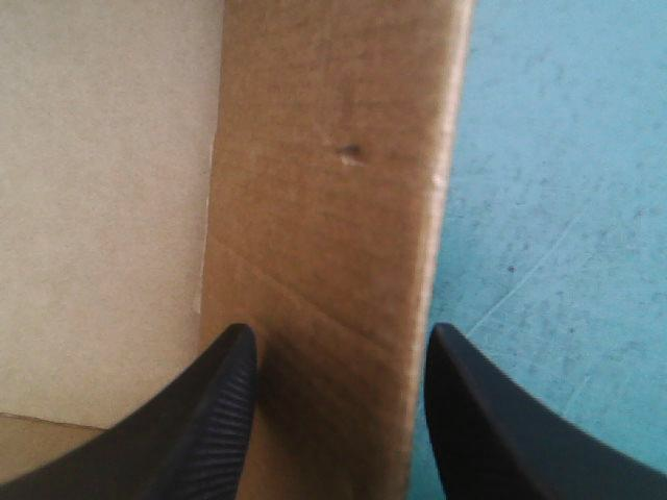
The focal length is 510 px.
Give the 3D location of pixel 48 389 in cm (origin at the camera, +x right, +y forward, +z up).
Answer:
(-10.9, 19.9, -6.3)

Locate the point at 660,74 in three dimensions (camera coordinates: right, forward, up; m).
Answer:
(0.112, 0.177, 0.052)

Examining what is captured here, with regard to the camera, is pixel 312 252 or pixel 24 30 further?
pixel 24 30

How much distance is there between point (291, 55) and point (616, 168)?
0.407 feet

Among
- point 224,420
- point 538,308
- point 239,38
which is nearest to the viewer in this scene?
point 224,420

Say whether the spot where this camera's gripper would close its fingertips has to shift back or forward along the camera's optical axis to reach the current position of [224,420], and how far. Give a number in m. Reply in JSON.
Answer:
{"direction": "back", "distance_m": 0.028}

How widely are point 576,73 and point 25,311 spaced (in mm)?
218

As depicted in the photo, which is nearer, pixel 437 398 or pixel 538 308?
pixel 437 398

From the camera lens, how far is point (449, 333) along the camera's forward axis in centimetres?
11.1

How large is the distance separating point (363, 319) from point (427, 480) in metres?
0.130

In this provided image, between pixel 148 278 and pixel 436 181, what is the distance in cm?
14.3

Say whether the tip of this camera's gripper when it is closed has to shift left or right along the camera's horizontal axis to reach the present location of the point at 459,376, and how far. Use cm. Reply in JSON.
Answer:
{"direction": "right", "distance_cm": 2.2}

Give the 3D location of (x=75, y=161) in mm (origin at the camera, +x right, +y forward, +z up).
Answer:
(-95, 191, 24)

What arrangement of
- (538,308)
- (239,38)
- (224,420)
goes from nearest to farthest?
(224,420), (239,38), (538,308)

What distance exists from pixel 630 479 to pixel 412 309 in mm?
36

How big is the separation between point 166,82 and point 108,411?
0.126m

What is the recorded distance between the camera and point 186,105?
0.187 m

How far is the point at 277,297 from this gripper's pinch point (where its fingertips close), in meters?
0.022

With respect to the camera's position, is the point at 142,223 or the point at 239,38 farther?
the point at 142,223

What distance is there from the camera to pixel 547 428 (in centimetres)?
7.7

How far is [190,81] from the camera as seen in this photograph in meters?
0.186

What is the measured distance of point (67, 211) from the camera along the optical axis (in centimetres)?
19.2

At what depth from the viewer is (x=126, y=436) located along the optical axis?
74 millimetres

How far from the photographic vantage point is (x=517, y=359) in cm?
18.9

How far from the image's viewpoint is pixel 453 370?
9.7 centimetres

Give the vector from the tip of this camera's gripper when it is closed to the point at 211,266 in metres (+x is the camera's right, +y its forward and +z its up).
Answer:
(-0.044, 0.060, 0.018)

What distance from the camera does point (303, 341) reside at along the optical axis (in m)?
0.115
